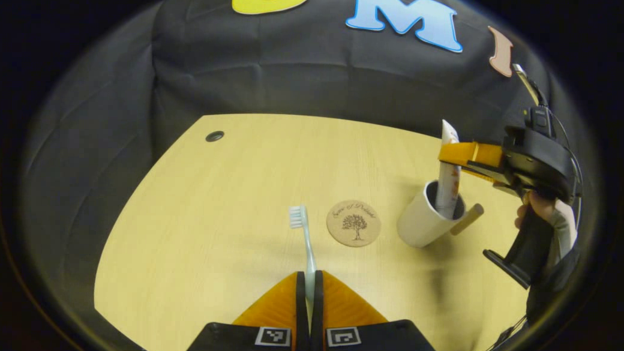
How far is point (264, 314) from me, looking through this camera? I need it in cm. Around 7.0 cm.
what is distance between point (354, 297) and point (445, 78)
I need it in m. Around 0.794 m.
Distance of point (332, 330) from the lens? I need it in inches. Around 2.1 in.
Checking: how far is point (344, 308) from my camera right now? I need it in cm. Around 7.7 cm.
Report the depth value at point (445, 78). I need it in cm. Around 49.2 cm.
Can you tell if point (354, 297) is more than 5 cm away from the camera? Yes.
